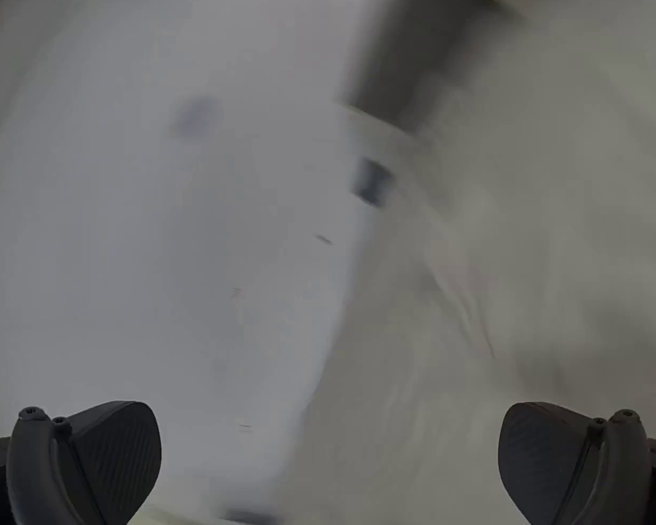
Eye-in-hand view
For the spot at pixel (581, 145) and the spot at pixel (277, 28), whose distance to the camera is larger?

spot at pixel (277, 28)

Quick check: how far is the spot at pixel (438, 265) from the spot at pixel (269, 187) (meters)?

0.96

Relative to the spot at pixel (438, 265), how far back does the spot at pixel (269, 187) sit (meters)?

0.80

